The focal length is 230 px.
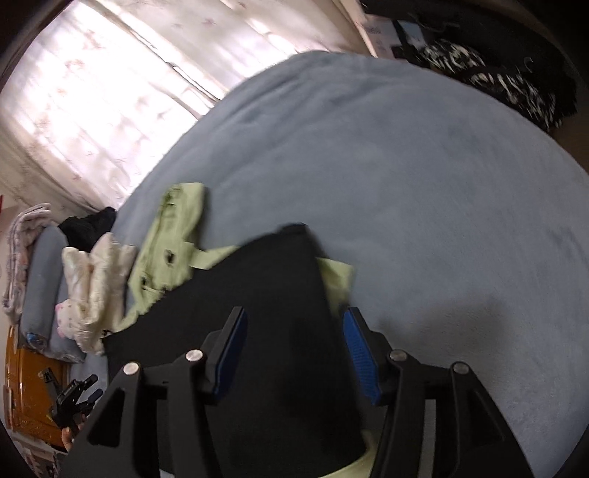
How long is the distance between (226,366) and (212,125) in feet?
2.676

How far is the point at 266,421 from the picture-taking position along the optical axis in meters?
0.138

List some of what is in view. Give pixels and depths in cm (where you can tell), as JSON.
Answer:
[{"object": "curtained window", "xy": [110, 92]}, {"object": "bed", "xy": [423, 184], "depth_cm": 19.5}]

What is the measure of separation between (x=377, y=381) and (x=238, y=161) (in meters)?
0.443

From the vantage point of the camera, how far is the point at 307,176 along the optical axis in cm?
29.0

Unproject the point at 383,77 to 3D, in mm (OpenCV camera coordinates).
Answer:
(172, -344, 317)

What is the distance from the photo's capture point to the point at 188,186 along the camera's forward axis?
45.9 centimetres

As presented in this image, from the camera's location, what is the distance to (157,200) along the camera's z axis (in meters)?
0.599

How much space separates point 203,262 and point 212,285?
65mm

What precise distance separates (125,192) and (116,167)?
181mm

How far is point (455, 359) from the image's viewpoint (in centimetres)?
11.8

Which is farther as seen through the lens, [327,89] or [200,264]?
[327,89]

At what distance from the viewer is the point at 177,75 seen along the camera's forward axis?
2.318 ft

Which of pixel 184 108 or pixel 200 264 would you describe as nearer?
pixel 200 264

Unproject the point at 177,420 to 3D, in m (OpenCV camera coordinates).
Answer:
(-0.033, 0.046, 0.043)

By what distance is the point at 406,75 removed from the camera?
289mm

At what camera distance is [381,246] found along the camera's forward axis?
0.194m
